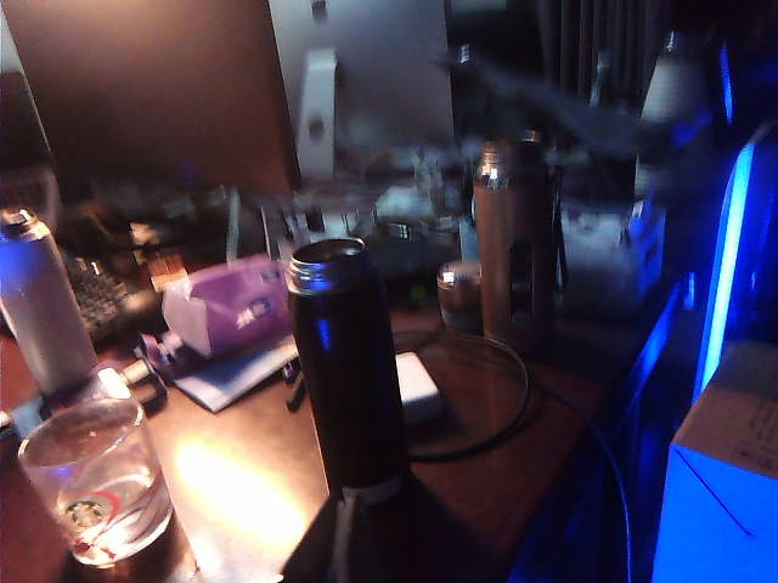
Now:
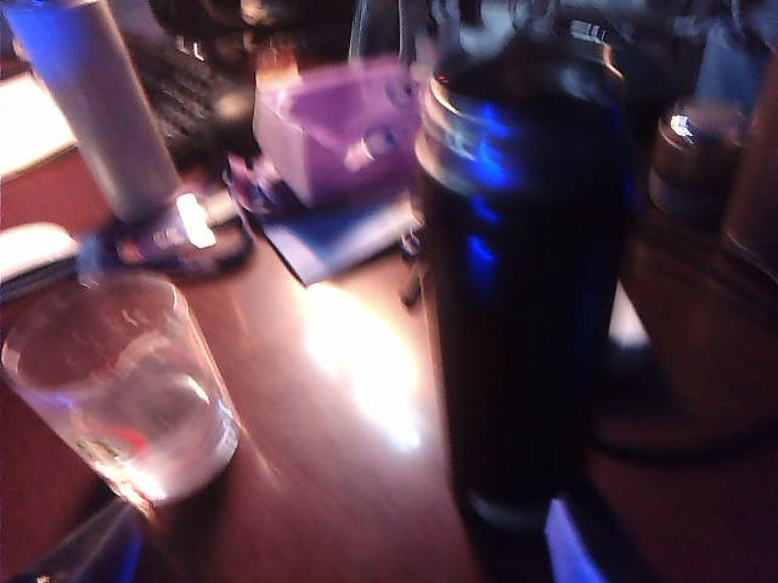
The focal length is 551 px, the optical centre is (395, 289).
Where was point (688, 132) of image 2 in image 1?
[452, 280]
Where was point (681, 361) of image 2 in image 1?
[466, 408]
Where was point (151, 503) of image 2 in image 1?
[115, 562]
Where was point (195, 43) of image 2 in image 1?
[93, 262]
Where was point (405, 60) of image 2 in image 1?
[271, 256]
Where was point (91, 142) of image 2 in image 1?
[30, 335]
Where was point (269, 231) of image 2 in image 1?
[178, 380]
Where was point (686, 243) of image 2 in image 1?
[466, 345]
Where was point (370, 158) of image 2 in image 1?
[254, 319]
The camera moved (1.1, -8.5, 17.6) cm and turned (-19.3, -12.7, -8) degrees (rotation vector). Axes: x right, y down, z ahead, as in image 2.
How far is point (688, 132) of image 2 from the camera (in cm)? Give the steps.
Match in image 1: (452, 280)
Lens distortion: small
Corrected for the turn = (452, 280) rotated by (19.3, 12.7, 8) degrees = (604, 99)
Shift in x = 604 - 688 = -84 px
Pixels from centre = 604 - 395 = 209 px
Depth = (focal length · move right - pixels from centre · move ahead) / shift = (551 · 1.1 - 209 · 17.6) / (-84) = (606.1 - 3678.4) / (-84) = -3072.3 / (-84) = 36.6 cm
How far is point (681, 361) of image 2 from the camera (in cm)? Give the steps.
Match in image 1: (466, 408)
Lens distortion: small
Corrected for the turn = (466, 408) rotated by (19.3, 12.7, 8) degrees = (589, 239)
Shift in y = 239 - 361 = -122 px
Pixels from centre = 239 - 289 = -50 px
Depth = (focal length · move down - pixels from centre · move ahead) / shift = (551 · (-8.5) - (-50) · 17.6) / (-122) = (-4683.5 - (-880)) / (-122) = -3803.5 / (-122) = 31.2 cm
